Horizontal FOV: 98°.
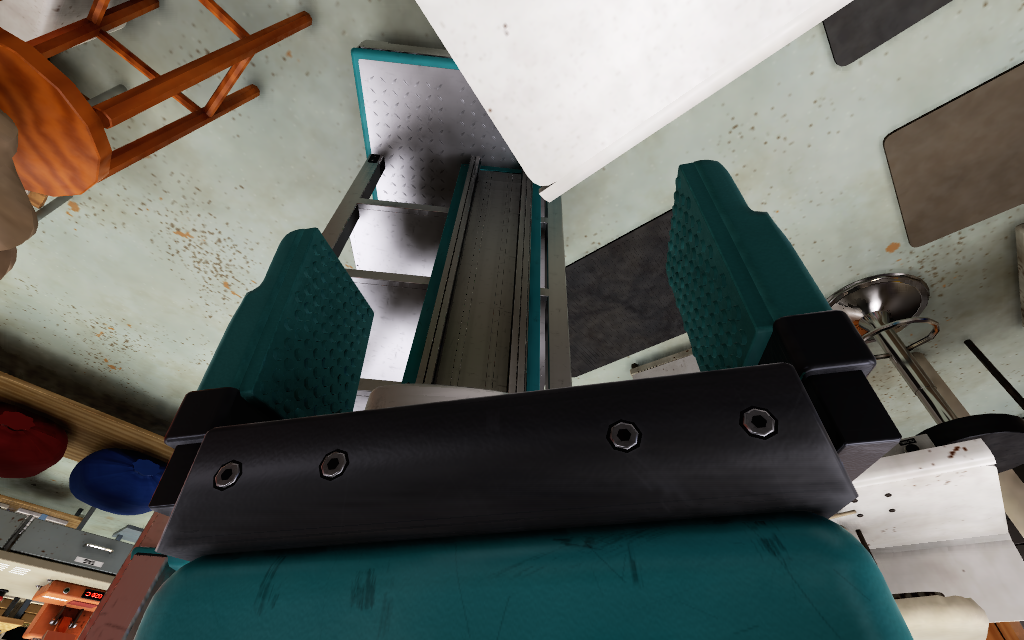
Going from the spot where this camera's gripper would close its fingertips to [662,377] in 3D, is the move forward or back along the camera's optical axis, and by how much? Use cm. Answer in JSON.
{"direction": "back", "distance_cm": 6.3}

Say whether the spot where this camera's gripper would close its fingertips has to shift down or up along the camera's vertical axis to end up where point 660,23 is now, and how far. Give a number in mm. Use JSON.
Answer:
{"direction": "up", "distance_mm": 274}

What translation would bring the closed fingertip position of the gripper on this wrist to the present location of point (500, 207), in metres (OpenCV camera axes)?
(-0.025, -0.255, 0.960)

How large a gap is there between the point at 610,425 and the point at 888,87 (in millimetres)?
1608

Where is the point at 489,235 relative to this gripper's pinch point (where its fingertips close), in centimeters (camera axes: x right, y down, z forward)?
(-4.8, -17.0, 87.5)

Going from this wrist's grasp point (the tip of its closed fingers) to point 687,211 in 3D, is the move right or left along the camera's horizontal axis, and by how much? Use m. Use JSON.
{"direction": "right", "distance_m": 0.045}

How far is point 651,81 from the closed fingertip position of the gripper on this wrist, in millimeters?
450

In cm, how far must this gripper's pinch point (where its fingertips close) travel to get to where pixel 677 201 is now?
4.9

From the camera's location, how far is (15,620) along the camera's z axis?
281.3 centimetres

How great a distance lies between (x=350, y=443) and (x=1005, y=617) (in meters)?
2.12

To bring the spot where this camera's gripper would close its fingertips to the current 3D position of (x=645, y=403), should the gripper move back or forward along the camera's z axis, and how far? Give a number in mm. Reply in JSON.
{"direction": "back", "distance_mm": 65}

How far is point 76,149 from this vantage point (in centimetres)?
67.0

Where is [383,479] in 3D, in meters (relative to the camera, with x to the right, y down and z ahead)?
(-0.019, 0.023, 0.064)

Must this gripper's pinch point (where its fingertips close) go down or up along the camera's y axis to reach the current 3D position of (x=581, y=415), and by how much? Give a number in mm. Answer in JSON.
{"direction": "down", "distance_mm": 34}

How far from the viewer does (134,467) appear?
226.5 cm

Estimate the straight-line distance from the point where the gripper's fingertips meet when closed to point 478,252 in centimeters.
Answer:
83.6

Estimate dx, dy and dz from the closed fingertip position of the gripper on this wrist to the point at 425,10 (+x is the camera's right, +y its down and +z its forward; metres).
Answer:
(-0.084, -0.289, 0.315)

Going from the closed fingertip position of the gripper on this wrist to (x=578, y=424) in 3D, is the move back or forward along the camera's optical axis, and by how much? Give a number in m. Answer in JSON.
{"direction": "back", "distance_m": 0.066}

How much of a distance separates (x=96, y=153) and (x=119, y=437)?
7.647 feet

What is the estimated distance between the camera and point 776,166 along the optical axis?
134.1cm
